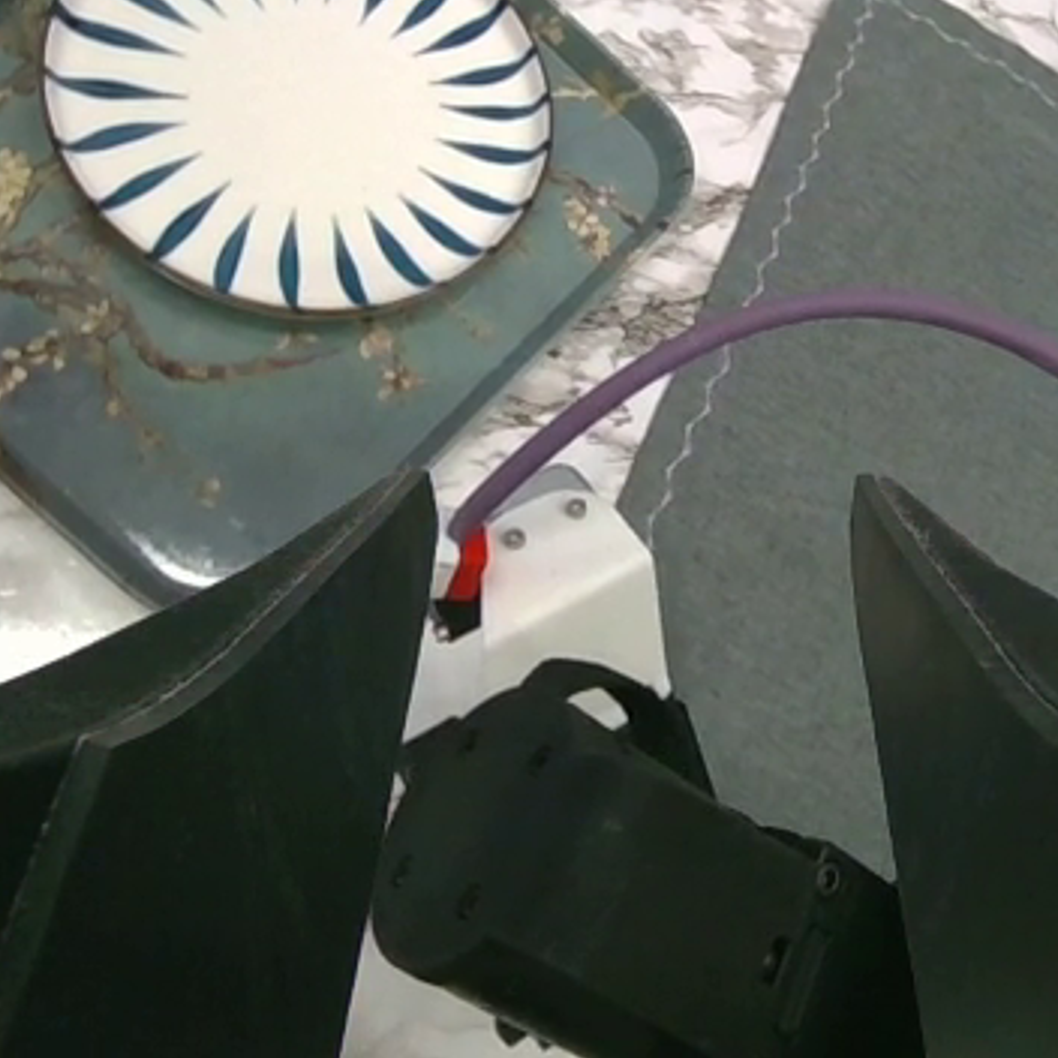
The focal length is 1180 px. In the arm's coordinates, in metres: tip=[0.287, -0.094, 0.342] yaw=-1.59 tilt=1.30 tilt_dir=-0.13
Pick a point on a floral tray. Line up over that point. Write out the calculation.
Floral tray: pixel (184, 431)
Where the gripper would land: (361, 736)
Offset right in the image ≈ -0.076 m
Offset up in the image ≈ 0.107 m
Image right, in the arm's axes = (cos(yaw), sin(yaw)) = (cos(-1.59), sin(-1.59)) = (-0.019, -1.000)
Image up, in the arm's axes = (-sin(yaw), cos(yaw)) = (1.000, -0.019)
Move = offset right × image right + offset up × image up = -0.076 × (-0.019, -1.000) + 0.107 × (1.000, -0.019) = (0.108, 0.074) m
Goal = tip + move = (0.287, -0.094) + (0.108, 0.074) = (0.395, -0.020) m
Distance to move = √(0.108² + 0.074²) = 0.131 m
Lined up before the move (within 0.02 m)? 0.131 ≥ 0.02, so no
